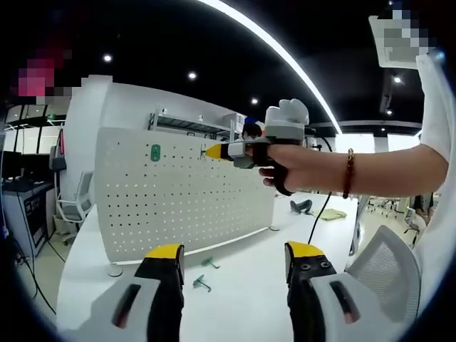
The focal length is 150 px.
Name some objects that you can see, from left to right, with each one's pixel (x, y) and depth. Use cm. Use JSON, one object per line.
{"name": "white pegboard", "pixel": [153, 189], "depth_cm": 35.7}
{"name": "green hook", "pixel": [199, 282], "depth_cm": 29.4}
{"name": "black object", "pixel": [305, 206], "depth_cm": 99.7}
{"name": "yellow cloth", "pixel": [328, 214], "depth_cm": 84.7}
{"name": "beaded bracelet", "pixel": [350, 173], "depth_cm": 14.4}

